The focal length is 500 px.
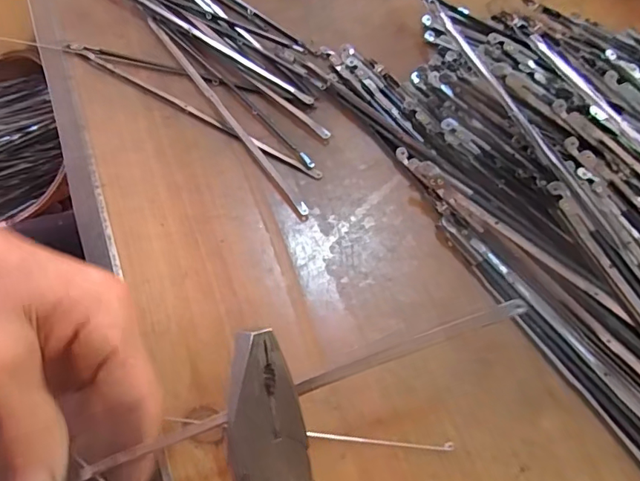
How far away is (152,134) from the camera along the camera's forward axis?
0.289 meters

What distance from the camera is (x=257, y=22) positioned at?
0.312 meters

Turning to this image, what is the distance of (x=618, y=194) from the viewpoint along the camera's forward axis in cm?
25.3

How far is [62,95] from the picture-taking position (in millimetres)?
294

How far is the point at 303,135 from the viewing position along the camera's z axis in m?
0.290

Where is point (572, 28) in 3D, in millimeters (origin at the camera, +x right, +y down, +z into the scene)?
(152, -130, 309)

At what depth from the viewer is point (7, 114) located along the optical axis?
816mm

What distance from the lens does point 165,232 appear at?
0.894 feet

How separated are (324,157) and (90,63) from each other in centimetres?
16.2

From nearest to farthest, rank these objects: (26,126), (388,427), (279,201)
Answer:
(388,427) → (279,201) → (26,126)

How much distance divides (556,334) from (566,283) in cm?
2.5

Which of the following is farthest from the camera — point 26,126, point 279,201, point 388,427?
point 26,126

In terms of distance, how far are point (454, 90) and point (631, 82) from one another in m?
0.087

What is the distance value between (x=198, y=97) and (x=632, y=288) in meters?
0.246

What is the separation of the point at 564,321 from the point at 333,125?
155mm

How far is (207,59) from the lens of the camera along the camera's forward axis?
0.975 feet

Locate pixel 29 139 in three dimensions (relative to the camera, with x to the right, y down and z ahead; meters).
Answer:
(-0.490, -0.170, 0.786)

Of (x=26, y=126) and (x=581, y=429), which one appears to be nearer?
(x=581, y=429)

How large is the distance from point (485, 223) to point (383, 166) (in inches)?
2.51

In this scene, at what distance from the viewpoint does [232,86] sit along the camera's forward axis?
0.972 feet

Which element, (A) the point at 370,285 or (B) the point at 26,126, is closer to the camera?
(A) the point at 370,285

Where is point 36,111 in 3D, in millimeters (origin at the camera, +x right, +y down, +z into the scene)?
(-503, -228, 821)

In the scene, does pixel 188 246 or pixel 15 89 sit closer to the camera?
pixel 188 246
